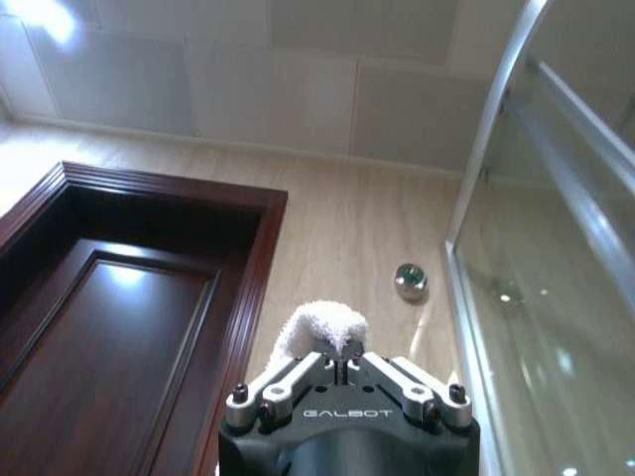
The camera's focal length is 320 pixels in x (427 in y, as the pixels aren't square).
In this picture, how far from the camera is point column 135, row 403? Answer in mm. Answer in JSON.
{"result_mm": 795}

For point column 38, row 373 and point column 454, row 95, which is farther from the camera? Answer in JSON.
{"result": "point column 454, row 95"}

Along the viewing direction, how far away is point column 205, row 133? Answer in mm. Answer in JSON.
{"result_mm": 1301}

